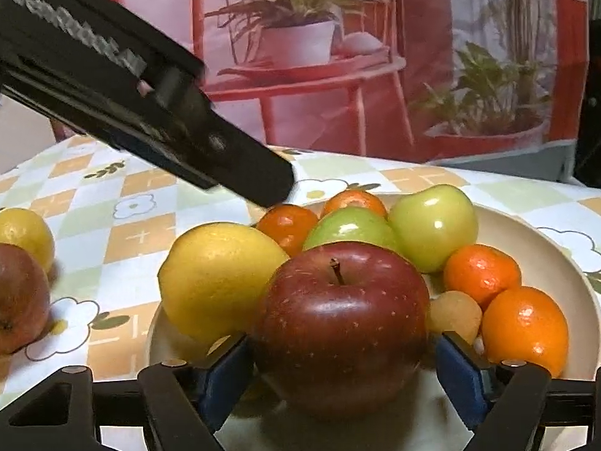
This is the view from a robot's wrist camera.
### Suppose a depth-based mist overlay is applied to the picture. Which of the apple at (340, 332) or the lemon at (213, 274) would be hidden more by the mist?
the lemon

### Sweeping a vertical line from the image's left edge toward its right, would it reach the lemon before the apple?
yes

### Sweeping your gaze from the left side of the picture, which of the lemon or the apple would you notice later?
the apple

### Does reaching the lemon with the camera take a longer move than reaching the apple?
yes

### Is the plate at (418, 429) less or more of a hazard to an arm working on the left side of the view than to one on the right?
less

